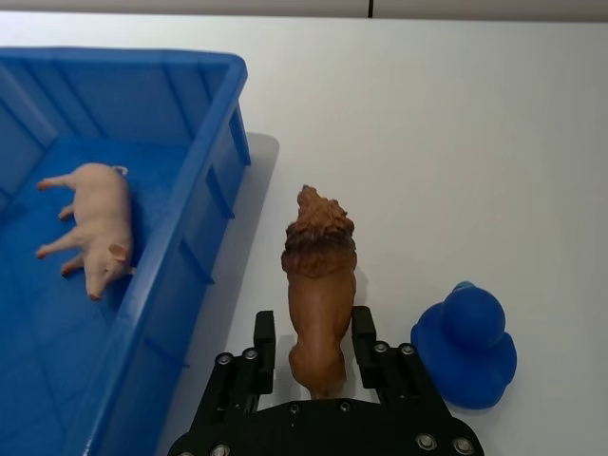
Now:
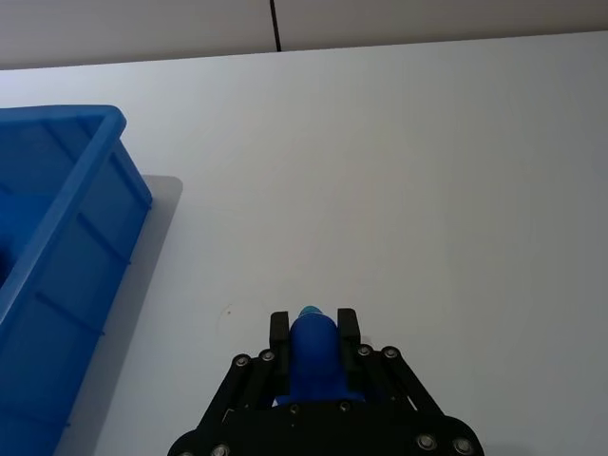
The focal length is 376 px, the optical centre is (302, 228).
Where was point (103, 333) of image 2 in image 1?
[211, 283]
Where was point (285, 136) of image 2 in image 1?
[382, 106]
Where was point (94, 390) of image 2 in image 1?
[206, 336]
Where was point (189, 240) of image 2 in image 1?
[290, 201]
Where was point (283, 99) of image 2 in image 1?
[378, 67]
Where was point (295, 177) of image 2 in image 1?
[396, 148]
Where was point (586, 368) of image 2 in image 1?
out of view
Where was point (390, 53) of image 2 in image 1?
[491, 29]
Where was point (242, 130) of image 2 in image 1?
[337, 95]
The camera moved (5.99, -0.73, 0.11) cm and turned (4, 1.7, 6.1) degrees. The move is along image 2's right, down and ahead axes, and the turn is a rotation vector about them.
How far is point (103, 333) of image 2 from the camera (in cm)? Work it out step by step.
Match in image 1: (211, 283)
Lens distortion: small
With the camera's turn undone = (211, 283) rotated by (-4, -1.7, -6.1) degrees = (206, 321)
Shift in x = 206 - 103 = 103 px
Pixels from centre = 206 - 302 = -96 px
Depth = (focal length * move right - pixels from centre * move ahead) / shift = (376 * 5.99 - (-96) * 0.11) / 103 = (2252.24 - (-10.56)) / 103 = 2262.8 / 103 = 22.0 cm
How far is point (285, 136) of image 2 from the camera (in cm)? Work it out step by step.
Match in image 1: (382, 106)
Lens distortion: small
With the camera's turn undone = (382, 106) rotated by (-4, -1.7, -6.1) degrees = (357, 128)
Shift in x = 357 - 285 = 72 px
Pixels from centre = 357 - 302 = 55 px
Depth = (focal length * move right - pixels from centre * move ahead) / shift = (376 * 5.99 - 55 * 0.11) / 72 = (2252.24 - 6.05) / 72 = 2246.19 / 72 = 31.2 cm
